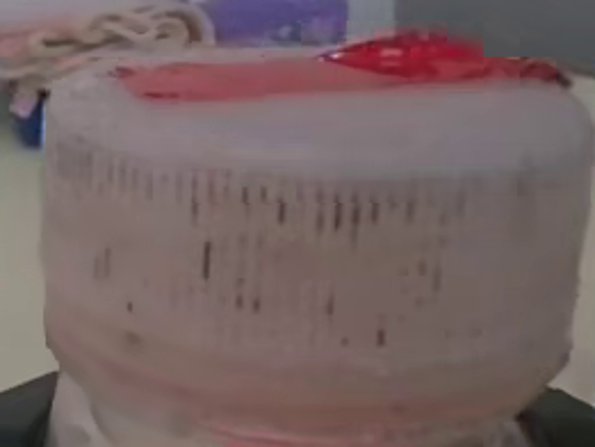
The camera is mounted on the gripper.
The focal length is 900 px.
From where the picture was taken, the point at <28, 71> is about fifty-four centimetres away.
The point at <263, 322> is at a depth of six centimetres.
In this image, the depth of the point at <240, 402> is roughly six centimetres.
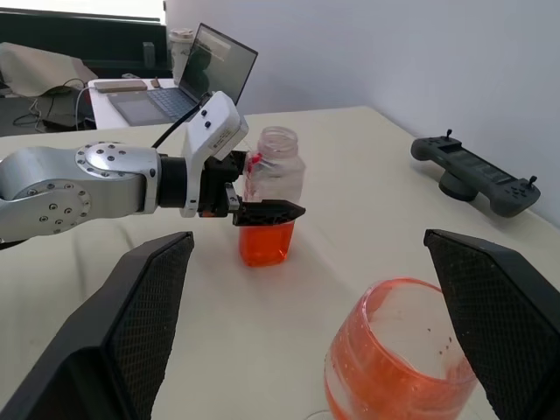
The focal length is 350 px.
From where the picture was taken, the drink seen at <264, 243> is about thirty-seven centimetres away.
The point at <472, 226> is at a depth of fifty-two centimetres.
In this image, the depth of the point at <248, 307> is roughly thirty-five centimetres.
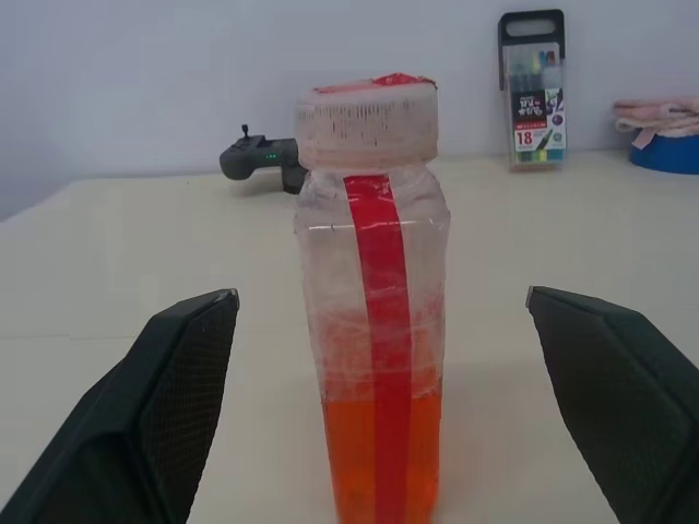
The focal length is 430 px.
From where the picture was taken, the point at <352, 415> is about thirteen centimetres away.
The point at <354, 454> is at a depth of fourteen centimetres.
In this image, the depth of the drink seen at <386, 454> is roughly fourteen centimetres.
